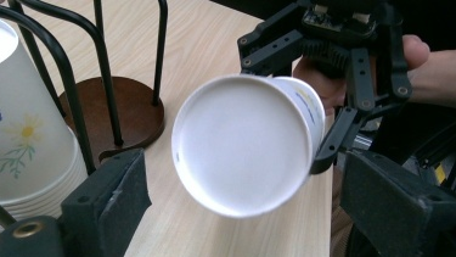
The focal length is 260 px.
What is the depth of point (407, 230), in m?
0.061
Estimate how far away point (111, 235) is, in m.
0.071
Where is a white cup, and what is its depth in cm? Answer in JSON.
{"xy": [248, 130], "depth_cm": 9.6}
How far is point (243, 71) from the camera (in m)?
0.188
